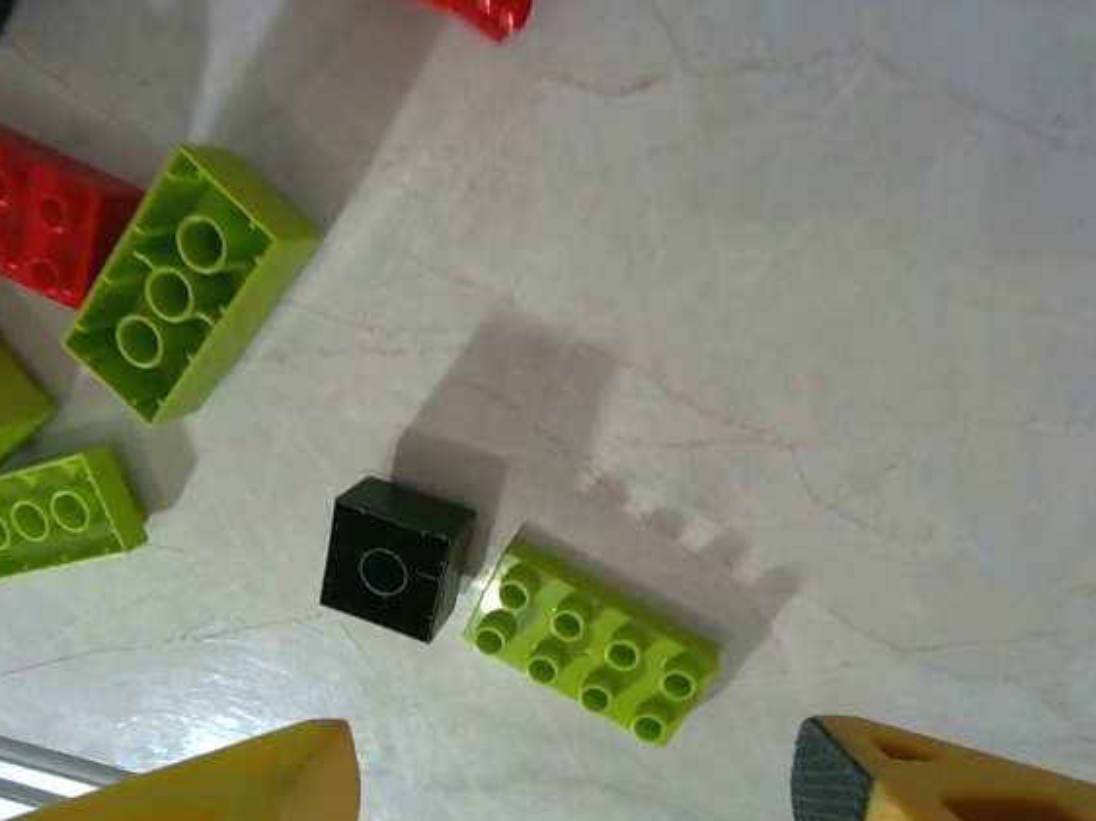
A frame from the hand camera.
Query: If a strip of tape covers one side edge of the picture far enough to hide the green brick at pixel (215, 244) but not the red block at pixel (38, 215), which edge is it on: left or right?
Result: right
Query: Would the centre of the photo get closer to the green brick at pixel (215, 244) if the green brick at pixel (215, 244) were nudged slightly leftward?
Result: no
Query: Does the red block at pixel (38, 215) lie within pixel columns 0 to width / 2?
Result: yes
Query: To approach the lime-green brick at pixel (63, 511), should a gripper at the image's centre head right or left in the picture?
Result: left
